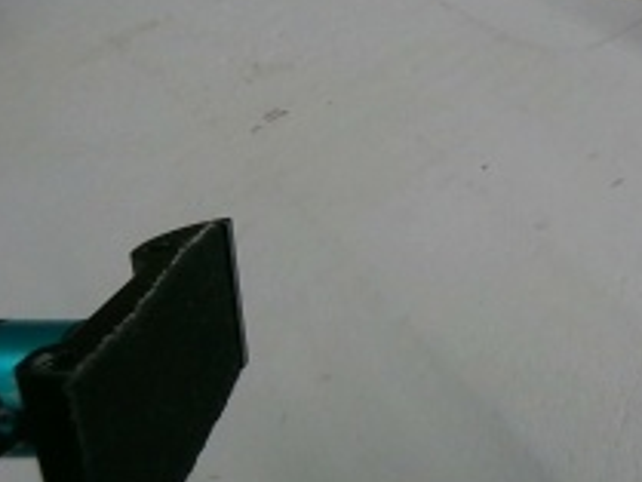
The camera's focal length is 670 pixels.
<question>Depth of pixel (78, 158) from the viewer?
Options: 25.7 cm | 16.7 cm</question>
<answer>25.7 cm</answer>
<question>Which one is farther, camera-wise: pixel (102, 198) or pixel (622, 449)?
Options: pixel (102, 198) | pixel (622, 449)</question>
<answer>pixel (102, 198)</answer>
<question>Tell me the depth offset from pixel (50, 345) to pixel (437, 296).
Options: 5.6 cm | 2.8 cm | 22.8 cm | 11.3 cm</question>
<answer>11.3 cm</answer>
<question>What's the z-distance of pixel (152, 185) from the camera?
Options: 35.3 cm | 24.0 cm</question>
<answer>24.0 cm</answer>
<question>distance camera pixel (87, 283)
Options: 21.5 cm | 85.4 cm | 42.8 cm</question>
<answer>21.5 cm</answer>
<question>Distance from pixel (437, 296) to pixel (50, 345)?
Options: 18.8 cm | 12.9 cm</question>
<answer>12.9 cm</answer>
